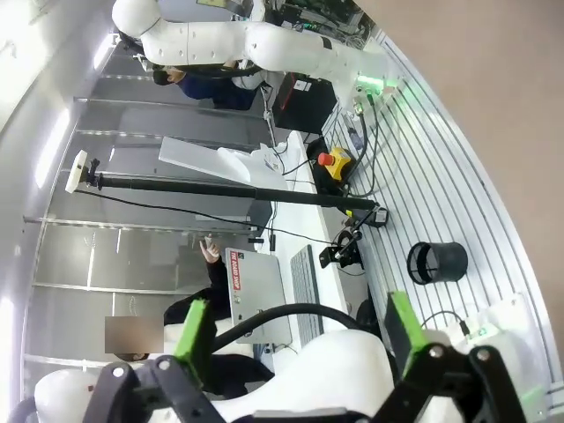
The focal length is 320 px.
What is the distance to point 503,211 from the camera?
1.552 feet

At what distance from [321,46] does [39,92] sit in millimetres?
2770

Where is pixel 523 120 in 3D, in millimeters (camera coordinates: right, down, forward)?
(312, -127, 313)

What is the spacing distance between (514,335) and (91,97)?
4.32 m

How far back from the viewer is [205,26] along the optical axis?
619 mm

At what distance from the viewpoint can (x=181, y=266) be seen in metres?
2.70

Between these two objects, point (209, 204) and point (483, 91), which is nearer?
point (483, 91)

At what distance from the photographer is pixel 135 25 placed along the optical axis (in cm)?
55.2

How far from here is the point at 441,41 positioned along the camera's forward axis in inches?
17.33

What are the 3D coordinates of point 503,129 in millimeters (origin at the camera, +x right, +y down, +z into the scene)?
(299, -120, 345)

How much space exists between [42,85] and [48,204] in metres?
1.11

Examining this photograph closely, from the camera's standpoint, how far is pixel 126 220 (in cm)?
268.5

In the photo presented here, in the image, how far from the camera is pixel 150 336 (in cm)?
143.2

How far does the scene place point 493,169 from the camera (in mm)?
365

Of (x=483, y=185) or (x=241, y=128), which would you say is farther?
(x=241, y=128)

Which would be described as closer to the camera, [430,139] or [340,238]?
[430,139]

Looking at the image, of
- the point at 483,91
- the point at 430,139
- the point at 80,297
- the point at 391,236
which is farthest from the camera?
the point at 80,297

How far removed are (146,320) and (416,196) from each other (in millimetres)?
1427

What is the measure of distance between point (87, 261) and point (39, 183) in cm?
98.0

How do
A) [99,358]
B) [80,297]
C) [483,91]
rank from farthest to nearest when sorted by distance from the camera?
1. [80,297]
2. [99,358]
3. [483,91]

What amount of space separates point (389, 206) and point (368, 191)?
0.319ft

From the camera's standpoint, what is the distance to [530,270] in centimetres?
40.6

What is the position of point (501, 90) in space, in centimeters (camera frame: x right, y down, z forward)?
(30.3, -17.8, 33.9)
